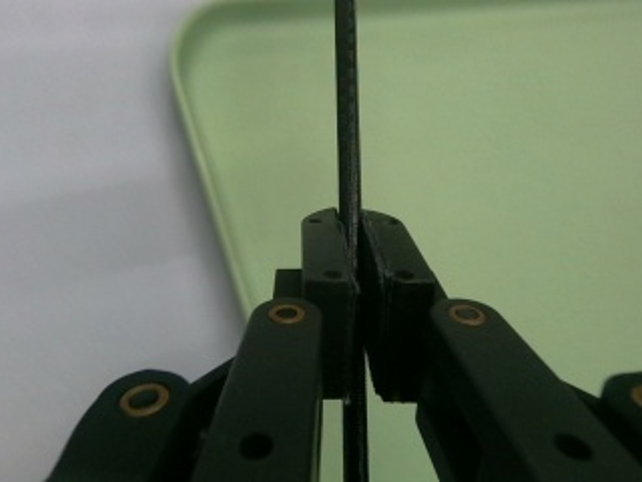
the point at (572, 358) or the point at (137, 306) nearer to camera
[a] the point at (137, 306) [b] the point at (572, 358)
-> a
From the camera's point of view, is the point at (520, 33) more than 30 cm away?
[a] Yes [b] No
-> b
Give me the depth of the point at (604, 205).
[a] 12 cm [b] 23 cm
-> b
